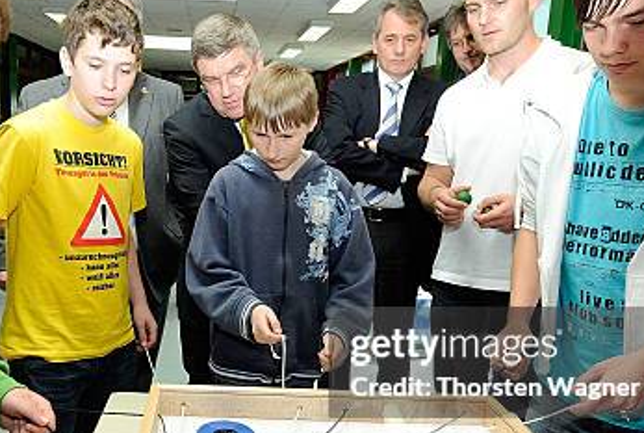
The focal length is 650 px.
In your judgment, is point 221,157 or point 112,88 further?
point 221,157

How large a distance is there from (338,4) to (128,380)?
24.0ft

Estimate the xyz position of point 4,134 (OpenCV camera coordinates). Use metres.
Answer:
(-0.77, -0.20, 1.49)

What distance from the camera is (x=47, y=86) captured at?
7.69 feet

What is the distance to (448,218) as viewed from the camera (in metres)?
2.13

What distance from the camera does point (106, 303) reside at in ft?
5.32

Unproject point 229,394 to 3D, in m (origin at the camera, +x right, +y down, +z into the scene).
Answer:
(-0.16, 0.31, 1.10)

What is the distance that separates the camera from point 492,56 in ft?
7.39

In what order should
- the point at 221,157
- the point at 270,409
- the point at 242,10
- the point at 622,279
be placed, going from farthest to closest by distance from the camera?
the point at 242,10 → the point at 221,157 → the point at 622,279 → the point at 270,409

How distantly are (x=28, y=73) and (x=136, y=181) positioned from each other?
12862 millimetres

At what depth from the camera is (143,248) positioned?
202 cm

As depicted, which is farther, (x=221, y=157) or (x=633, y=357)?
(x=221, y=157)

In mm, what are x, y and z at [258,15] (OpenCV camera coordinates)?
(-924, -2864, 9360)

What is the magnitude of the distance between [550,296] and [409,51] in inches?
56.6

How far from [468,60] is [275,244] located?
1762 mm

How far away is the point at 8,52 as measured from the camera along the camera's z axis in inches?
448

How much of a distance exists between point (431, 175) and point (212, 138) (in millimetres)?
750

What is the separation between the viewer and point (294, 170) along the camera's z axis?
173 cm

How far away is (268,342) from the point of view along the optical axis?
1.47 meters

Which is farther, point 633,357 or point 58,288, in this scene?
point 58,288

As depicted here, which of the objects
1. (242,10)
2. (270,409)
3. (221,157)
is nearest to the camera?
(270,409)

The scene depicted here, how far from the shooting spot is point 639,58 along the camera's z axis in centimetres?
128

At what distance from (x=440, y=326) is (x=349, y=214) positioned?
0.39 metres
